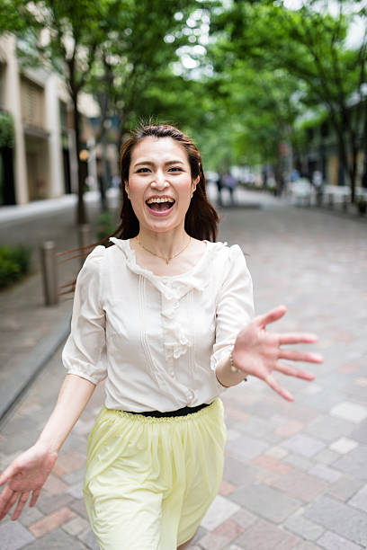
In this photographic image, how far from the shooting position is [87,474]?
2053mm

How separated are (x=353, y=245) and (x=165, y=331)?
1269 cm

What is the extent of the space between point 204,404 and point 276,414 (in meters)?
2.54

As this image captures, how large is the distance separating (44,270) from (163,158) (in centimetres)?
652

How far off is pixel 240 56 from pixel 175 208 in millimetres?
18146

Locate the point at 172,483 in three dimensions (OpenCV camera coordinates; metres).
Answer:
(-0.04, 0.75, 2.05)

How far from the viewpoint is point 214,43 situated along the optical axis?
1853 centimetres

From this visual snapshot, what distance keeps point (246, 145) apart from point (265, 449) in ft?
163

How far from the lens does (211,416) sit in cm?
215

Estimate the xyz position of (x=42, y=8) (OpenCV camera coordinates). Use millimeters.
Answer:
(-3143, -5955, 12719)

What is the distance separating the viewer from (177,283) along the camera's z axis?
1.99 m

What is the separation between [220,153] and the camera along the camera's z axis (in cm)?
7644

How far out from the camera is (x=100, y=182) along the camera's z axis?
2570 cm

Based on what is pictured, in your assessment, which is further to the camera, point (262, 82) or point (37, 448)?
point (262, 82)

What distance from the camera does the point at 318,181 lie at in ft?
119

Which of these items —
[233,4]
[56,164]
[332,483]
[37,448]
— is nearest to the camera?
[37,448]

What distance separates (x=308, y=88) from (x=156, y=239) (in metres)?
27.8

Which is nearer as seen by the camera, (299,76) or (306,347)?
(306,347)

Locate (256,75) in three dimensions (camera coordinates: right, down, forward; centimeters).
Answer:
(390, -1061, 3033)

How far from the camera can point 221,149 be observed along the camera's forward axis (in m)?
74.5

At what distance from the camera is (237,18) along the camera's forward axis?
14883 millimetres

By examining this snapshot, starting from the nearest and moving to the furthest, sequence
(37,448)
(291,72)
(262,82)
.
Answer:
(37,448), (291,72), (262,82)
